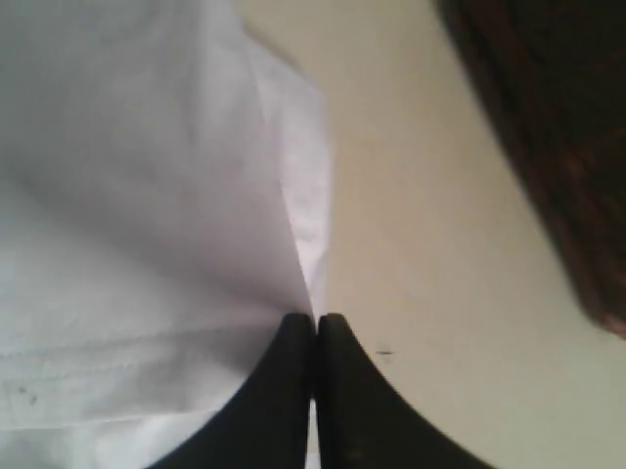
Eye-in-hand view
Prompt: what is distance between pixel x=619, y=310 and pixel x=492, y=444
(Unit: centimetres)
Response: I get 11.6cm.

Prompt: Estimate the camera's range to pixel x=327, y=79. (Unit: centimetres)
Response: The depth is 29.9cm.

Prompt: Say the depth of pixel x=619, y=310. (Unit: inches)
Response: Somewhere near 11.7in.

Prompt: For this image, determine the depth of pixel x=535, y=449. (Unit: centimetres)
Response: Maybe 28.0cm.

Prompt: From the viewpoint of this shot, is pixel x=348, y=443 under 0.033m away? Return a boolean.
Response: false

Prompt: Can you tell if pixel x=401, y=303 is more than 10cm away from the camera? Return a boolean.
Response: true

